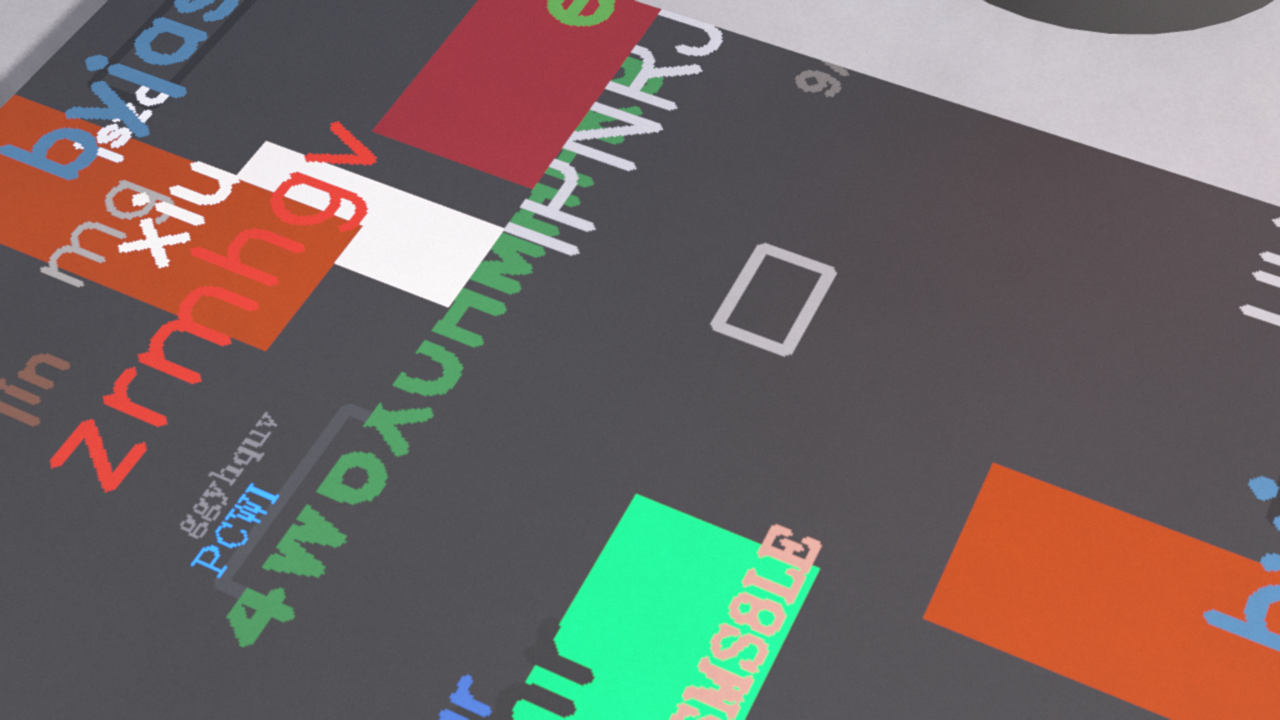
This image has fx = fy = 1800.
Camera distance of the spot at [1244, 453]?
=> Looks like 8.8 inches.
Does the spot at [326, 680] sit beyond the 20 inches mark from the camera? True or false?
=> false
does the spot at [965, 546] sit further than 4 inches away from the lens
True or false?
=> true
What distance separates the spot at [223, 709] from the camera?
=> I'd say 8.0 inches.
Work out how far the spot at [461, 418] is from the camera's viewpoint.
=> Roughly 9.0 inches.
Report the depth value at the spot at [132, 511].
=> Its depth is about 8.7 inches.
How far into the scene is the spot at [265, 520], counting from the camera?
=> It's roughly 8.6 inches from the lens.
